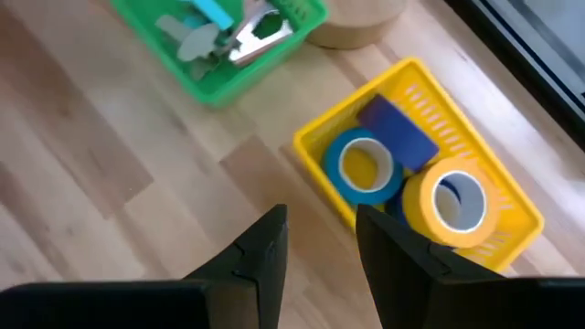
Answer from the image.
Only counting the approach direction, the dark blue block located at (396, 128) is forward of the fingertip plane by 10 centimetres.
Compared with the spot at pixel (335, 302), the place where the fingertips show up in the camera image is higher.
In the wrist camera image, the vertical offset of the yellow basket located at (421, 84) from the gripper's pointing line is 3 centimetres up.
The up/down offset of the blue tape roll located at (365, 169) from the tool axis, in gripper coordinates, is 3 centimetres down.
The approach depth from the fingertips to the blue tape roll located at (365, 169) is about 13 centimetres.
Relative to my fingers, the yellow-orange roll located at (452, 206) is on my right.
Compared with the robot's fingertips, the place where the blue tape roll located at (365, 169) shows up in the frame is higher.
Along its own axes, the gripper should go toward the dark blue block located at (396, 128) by 5 centimetres to the right and 1 centimetre up.
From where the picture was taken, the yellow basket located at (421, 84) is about 22 centimetres away.
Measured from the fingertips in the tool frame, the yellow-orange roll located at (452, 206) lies 11 centimetres to the right, 5 centimetres down and 10 centimetres forward.
